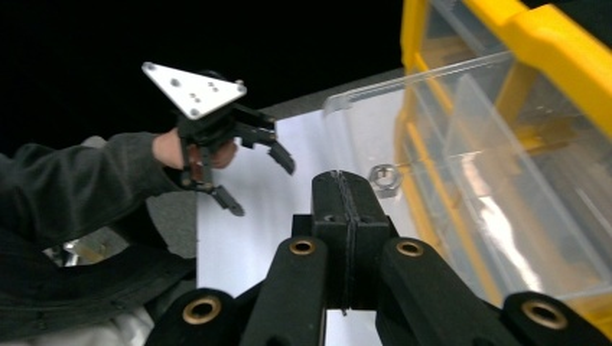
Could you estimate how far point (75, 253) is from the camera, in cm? ~113.7 cm
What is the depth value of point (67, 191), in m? ~0.433 m
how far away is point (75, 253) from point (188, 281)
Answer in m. ~0.897 m
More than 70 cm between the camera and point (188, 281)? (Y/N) N
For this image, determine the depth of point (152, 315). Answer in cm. ~48.7 cm
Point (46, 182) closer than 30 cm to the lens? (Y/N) N
